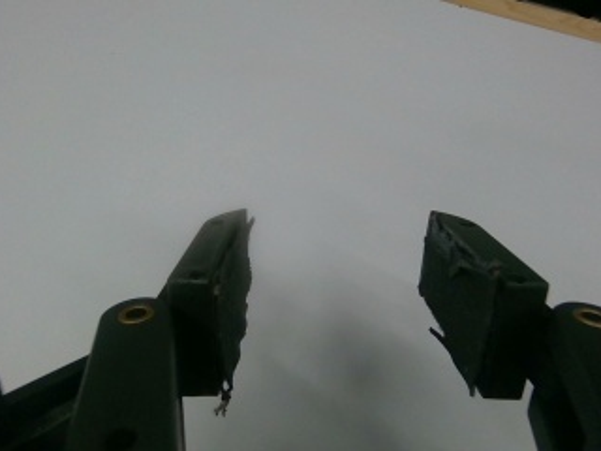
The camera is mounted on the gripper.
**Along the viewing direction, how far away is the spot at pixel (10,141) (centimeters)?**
20.2 centimeters

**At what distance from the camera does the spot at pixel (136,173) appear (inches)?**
7.7 inches

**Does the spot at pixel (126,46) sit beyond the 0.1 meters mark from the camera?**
Yes

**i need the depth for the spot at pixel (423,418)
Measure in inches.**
5.5 inches

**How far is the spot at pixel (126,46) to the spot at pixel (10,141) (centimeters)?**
10.1 centimeters

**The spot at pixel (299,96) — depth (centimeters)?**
24.3 centimeters

